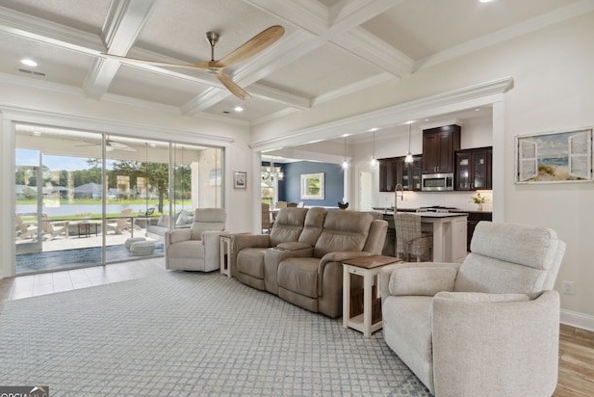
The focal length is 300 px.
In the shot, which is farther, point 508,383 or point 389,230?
point 389,230

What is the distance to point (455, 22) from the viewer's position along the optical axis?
304 centimetres

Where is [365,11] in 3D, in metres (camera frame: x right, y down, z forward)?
(0.60, -1.64, 2.63)

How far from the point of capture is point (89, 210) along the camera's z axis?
5.07m

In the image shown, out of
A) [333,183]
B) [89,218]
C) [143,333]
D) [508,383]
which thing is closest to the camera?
[508,383]

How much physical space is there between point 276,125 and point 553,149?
458 centimetres

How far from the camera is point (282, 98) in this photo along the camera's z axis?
500 centimetres

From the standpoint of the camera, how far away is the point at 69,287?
3.89 metres

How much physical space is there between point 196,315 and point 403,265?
2.05 meters

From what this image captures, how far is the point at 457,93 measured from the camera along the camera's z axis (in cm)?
350

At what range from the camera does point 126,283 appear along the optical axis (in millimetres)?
4026

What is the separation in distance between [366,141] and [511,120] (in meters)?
5.60

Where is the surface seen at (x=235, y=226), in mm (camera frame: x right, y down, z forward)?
(-1405, 649, 6773)

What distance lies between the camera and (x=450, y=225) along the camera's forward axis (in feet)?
15.1

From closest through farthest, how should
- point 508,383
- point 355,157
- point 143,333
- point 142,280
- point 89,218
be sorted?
point 508,383 → point 143,333 → point 142,280 → point 89,218 → point 355,157

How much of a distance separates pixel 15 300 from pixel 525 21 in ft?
20.5

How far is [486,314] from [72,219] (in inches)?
230

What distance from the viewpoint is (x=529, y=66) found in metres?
3.04

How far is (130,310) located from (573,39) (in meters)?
5.06

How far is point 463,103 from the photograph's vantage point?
11.5 feet

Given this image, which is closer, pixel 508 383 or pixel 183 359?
pixel 508 383

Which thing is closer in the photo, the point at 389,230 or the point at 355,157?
the point at 389,230

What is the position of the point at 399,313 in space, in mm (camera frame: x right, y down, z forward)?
(702, 792, 2046)
